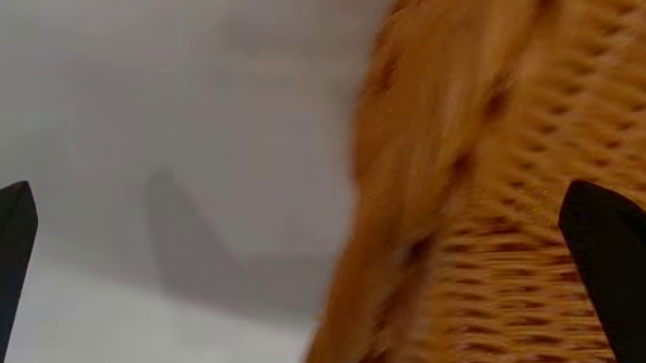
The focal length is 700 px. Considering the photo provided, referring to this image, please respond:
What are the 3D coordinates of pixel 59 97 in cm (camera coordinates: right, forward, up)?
(-6.6, 17.1, 2.1)

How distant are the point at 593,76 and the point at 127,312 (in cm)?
15.1

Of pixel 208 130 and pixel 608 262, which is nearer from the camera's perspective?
pixel 608 262

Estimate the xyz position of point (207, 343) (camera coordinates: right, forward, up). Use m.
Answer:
(-0.037, 0.218, -0.052)

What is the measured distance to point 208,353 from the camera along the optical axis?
21.9cm

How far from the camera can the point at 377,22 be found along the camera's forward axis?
191 mm

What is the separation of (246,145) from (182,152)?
0.02m

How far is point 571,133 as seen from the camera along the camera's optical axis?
0.21m

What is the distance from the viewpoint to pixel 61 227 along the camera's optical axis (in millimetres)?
185

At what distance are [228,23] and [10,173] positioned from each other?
0.07m

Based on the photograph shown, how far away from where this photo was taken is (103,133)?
17.9 centimetres

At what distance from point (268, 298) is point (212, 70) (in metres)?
0.08

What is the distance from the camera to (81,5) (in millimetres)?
164

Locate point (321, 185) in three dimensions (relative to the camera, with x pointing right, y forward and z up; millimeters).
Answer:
(-1, 206, -1)

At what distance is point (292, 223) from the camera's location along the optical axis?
8.22 inches

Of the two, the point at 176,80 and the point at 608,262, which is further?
the point at 176,80

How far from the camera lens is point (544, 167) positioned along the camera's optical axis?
0.707ft

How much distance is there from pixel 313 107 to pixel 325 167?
0.02 m

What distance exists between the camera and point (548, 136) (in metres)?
0.21

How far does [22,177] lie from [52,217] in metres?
0.01
